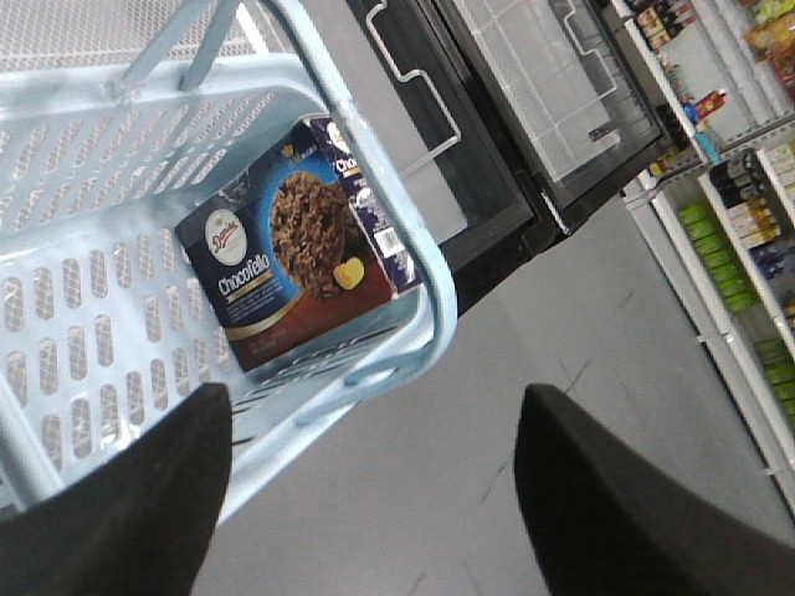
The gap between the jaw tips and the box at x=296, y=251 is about 28.9 cm.
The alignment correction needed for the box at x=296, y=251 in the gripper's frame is 5.2 cm to the left and 6.3 cm down.
